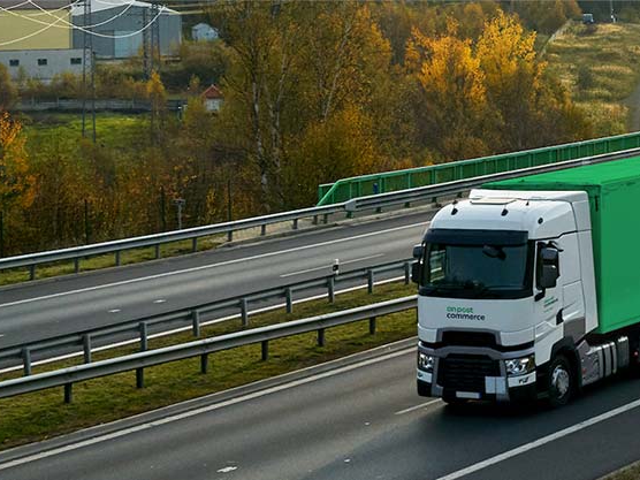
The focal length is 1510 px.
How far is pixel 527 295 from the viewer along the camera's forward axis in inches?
831

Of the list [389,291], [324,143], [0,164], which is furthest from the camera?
[0,164]

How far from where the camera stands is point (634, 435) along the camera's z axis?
2065cm

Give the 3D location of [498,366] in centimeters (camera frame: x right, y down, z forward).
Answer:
(252, 178, 2124)

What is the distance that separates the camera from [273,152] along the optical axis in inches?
2600

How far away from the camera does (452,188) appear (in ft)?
155

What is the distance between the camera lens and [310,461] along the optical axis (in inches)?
770

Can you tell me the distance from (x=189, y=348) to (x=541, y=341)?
5994 mm

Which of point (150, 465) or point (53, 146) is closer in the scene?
point (150, 465)

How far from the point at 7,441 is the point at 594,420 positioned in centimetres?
824

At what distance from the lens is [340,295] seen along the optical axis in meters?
31.5

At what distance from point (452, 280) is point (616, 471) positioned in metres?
4.00

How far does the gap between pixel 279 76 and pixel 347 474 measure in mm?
48519

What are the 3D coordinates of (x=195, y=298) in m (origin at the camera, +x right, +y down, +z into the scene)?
(-2.62, 1.23, 31.80)

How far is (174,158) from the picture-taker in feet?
236

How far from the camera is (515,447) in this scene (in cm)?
2009

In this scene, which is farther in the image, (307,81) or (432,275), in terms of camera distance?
(307,81)

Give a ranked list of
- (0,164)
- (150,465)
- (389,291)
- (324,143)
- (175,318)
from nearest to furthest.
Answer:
(150,465) → (175,318) → (389,291) → (324,143) → (0,164)

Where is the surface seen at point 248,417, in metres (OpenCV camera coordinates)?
(-1.06, 2.61, 22.27)

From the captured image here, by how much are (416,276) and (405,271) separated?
10.6 metres

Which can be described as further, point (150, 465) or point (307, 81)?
point (307, 81)

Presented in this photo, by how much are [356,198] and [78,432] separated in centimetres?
2342

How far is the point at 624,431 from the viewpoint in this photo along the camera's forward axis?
20920 millimetres
